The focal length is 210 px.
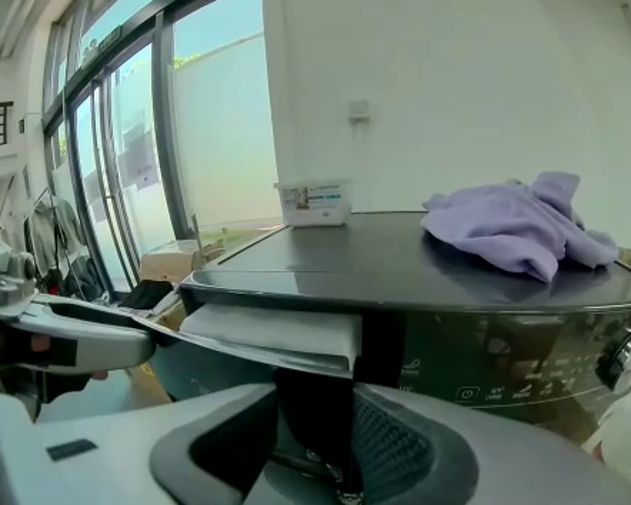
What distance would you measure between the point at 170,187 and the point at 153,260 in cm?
60.7

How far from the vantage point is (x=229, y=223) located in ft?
4.627

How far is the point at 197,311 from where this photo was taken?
0.194 meters

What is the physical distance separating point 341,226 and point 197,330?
12.50 inches

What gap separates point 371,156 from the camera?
84.7 centimetres

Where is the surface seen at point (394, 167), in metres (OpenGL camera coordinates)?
(0.320, 0.353, -0.838)

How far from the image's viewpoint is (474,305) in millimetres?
119

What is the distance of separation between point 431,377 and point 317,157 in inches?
35.99

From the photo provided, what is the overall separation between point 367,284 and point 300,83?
99.2 cm

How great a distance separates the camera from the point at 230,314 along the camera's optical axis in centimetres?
17.0

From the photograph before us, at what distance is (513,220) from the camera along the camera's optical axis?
0.155 metres

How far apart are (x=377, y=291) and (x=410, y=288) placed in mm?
25

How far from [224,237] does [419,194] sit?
119.2 centimetres

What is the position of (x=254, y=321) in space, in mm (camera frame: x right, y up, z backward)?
(-47, -53, -156)

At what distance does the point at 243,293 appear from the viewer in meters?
0.166

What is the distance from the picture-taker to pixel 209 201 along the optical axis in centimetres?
139.9

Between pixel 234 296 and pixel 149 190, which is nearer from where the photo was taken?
pixel 234 296

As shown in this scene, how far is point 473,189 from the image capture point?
0.254 meters

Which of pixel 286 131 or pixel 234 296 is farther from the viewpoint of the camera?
pixel 286 131

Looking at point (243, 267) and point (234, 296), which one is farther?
point (243, 267)

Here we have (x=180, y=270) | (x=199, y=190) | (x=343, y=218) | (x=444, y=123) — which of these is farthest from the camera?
(x=199, y=190)

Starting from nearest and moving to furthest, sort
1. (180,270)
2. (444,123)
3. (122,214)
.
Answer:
1. (444,123)
2. (180,270)
3. (122,214)

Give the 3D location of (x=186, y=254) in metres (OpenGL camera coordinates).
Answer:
(-0.671, 0.002, -1.026)
